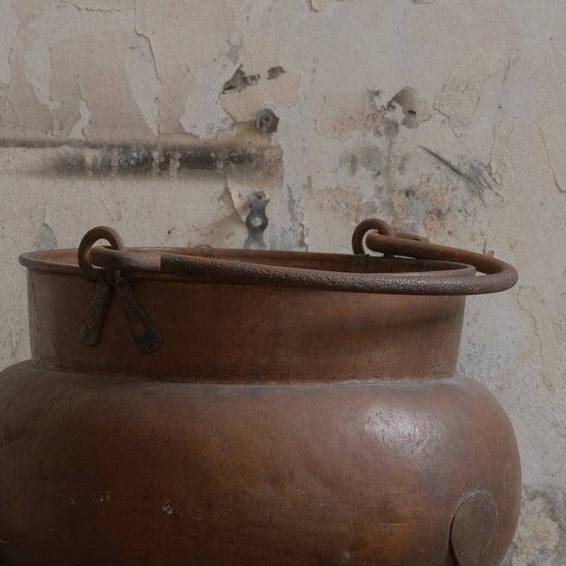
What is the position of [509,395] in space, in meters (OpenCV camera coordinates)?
(0.54, 0.27, 3.51)

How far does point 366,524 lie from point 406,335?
37 cm

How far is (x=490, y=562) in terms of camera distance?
2.80 metres

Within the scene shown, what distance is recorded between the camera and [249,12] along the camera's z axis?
345 centimetres

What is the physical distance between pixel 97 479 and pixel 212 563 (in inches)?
9.9

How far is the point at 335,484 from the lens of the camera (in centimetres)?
254

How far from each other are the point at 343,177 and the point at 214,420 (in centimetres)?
108

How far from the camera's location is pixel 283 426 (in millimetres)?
2553

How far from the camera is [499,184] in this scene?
3.50 m

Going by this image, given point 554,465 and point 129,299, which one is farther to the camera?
point 554,465

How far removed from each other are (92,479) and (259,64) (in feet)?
4.14

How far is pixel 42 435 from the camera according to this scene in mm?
2640

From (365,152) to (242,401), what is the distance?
1.07 meters

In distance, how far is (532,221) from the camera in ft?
11.5

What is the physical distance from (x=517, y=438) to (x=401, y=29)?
0.99 metres

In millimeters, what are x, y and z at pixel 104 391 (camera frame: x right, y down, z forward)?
(-324, 196, 2639)

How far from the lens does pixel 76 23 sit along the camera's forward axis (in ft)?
11.2

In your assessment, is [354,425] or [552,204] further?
[552,204]

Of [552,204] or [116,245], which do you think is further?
[552,204]

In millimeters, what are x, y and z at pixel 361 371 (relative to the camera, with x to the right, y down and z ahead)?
(142, 163, 2685)

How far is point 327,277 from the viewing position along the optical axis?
8.35 ft
